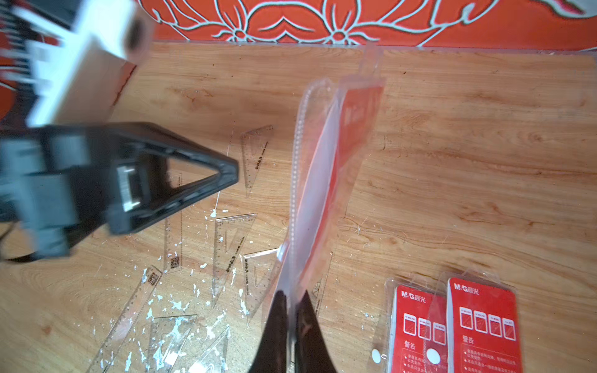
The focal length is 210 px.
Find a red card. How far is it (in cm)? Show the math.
Location: (483, 338)
Edge pixels: (447, 325), (518, 325)
Apparent span = 518 − 447 = 71 px
Real span ≈ 8.2 cm
Depth = focal length × real span / apparent span = 210 × 8.2 / 71 = 24.3 cm
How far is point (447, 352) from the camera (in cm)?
23.4
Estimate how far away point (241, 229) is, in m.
0.338
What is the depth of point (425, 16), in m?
0.373
